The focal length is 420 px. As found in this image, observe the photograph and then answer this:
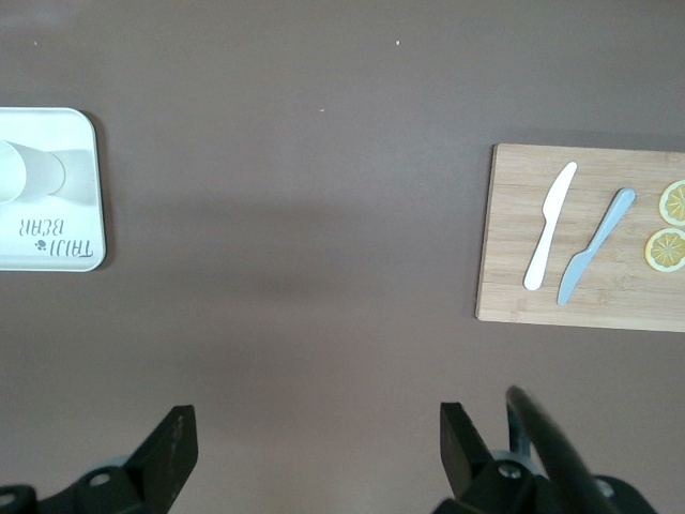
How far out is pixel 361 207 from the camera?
22.06 inches

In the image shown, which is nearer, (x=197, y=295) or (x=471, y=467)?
(x=471, y=467)

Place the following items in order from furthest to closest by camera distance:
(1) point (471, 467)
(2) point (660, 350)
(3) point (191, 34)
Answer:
(2) point (660, 350)
(3) point (191, 34)
(1) point (471, 467)

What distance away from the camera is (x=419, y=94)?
0.533 meters

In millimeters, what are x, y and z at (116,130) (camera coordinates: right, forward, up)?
(-308, 552, 173)

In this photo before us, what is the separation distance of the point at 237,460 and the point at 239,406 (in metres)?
0.092

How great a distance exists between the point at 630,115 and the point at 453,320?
0.352m

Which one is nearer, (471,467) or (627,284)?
(471,467)

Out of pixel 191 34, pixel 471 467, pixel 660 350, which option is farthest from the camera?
pixel 660 350

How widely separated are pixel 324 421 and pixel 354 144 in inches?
15.85

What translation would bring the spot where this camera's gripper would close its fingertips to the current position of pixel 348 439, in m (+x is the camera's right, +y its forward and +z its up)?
(0.016, 0.457, -0.212)

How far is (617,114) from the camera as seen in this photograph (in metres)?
0.529

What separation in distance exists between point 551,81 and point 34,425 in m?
0.893

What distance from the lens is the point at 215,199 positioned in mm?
565

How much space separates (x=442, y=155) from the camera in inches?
21.48

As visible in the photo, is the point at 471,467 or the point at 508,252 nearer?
the point at 471,467

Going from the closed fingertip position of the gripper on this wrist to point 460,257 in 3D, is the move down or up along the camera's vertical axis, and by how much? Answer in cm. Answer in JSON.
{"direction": "up", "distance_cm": 6.1}

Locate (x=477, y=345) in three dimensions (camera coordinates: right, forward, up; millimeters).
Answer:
(189, 589, -123)

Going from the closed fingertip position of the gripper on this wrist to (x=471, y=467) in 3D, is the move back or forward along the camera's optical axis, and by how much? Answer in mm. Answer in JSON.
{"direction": "back", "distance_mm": 52}

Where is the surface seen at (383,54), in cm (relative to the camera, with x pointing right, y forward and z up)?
(4.9, 52.5, 26.1)

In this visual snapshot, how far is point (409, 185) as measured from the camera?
554 mm

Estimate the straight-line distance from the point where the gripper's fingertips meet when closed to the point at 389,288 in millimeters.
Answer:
421

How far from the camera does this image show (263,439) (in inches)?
24.61

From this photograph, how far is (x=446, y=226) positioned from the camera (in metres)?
0.562

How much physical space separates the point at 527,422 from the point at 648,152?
565mm

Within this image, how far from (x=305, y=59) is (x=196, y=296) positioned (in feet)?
1.160

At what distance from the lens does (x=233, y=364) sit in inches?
23.83
